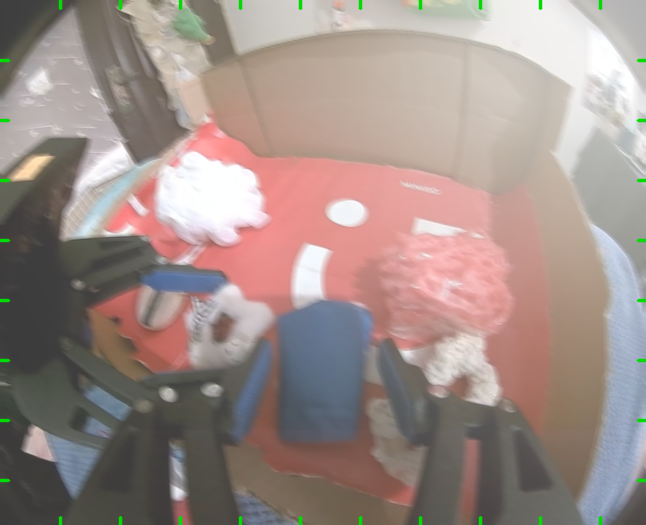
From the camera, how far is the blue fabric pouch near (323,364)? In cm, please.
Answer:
about 11.9 cm
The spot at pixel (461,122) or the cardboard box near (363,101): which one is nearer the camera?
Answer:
the spot at pixel (461,122)
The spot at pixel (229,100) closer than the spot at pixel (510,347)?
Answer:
no
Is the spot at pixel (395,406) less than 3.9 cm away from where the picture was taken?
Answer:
no
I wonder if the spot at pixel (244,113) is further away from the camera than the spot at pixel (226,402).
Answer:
yes
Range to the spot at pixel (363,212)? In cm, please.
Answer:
about 19.1 cm
